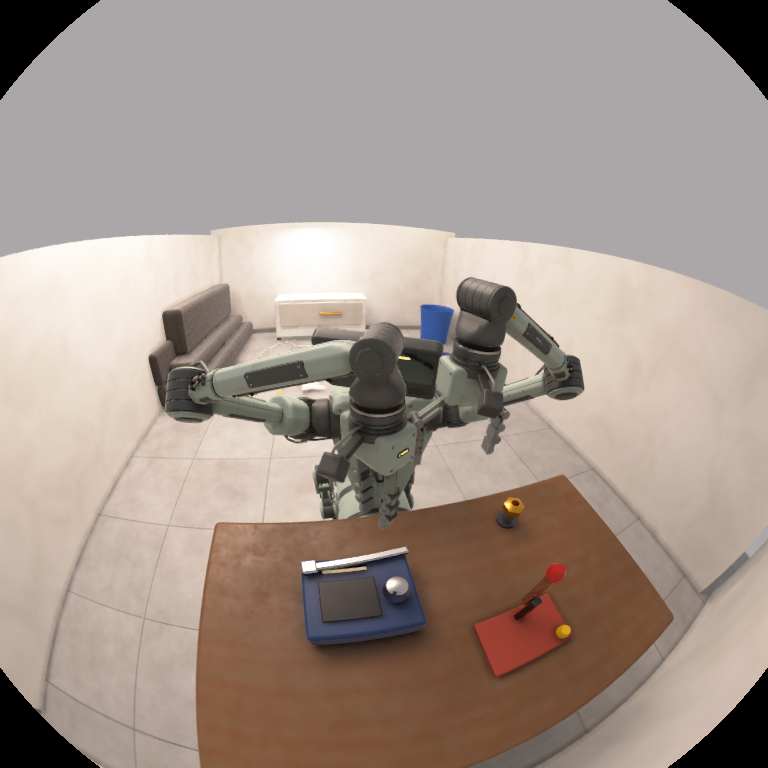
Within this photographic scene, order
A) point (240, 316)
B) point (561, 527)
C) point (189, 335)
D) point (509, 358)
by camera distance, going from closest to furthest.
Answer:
point (561, 527)
point (189, 335)
point (509, 358)
point (240, 316)

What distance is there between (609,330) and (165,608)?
3.207 meters

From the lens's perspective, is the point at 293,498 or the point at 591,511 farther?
the point at 293,498

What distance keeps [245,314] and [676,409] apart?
17.012ft

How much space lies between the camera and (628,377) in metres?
1.531

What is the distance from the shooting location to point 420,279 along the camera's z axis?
4482mm

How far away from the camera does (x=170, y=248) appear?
7.021 ft

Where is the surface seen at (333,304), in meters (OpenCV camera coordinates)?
(-0.696, -1.096, 3.824)

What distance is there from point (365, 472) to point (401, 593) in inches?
8.60

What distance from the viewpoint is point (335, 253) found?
4.016 meters

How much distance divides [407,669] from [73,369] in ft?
6.924

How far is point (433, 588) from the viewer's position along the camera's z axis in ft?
1.509

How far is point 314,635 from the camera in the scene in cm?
32.1

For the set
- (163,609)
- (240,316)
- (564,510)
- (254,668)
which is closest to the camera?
(254,668)

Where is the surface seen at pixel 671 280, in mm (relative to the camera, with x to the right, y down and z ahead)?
(1816, -654, 1076)

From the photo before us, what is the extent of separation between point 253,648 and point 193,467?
1.719 meters

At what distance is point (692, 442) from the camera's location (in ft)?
3.261

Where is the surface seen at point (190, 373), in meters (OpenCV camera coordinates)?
(-0.301, -0.016, 0.377)

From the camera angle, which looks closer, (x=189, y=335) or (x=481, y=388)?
(x=481, y=388)

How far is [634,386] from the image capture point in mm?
1480

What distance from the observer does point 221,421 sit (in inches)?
84.08

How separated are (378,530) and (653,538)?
2.063m

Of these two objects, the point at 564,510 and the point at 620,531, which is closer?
the point at 564,510
